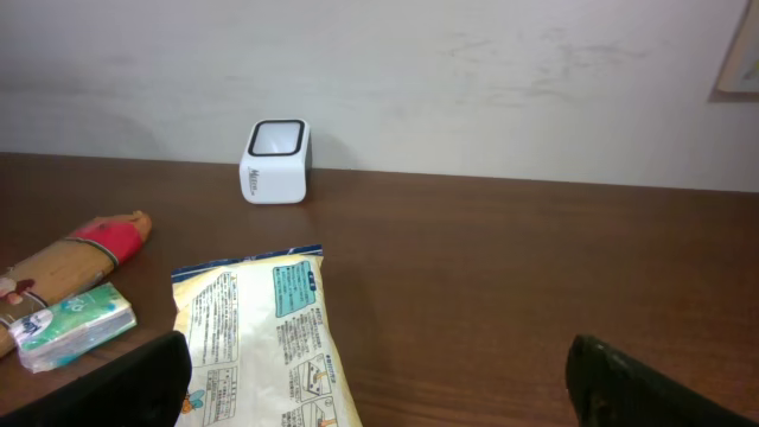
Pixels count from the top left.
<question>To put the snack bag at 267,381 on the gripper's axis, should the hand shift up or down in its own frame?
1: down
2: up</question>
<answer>1</answer>
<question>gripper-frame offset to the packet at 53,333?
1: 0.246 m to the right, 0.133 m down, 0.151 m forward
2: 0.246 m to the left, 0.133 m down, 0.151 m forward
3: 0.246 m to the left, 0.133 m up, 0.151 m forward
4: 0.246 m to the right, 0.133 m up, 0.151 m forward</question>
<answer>2</answer>
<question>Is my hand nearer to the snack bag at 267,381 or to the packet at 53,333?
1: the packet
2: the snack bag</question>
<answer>2</answer>
